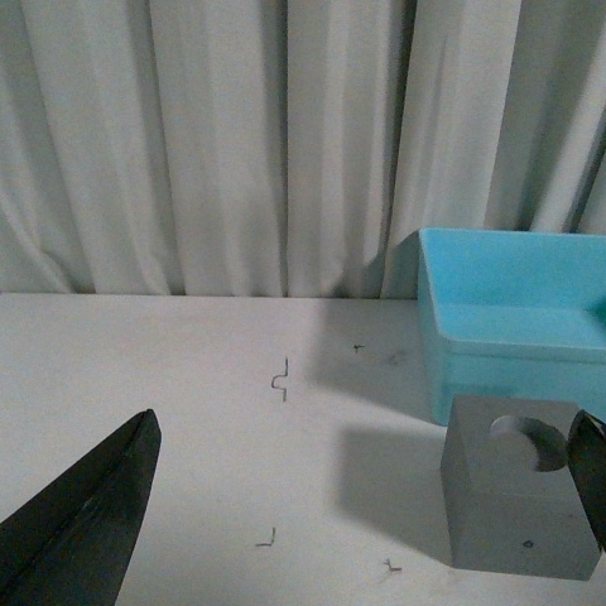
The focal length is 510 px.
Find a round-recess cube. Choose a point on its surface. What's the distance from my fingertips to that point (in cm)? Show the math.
Where the fingertips would meet: at (351, 416), depth: about 10.2 cm
Round-recess cube: at (519, 485), depth: about 30.8 cm
Forward = object depth - fingertip depth = 30.8 - 10.2 = 20.6 cm
Right of the fingertips: about 12.2 cm
Down from the fingertips: about 8.6 cm
Total distance = sqrt(forward^2 + right^2 + down^2) = sqrt(20.6^2 + 12.2^2 + 8.6^2) = 25.4 cm
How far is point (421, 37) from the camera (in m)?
0.481
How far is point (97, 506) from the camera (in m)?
0.076
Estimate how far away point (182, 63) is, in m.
0.501
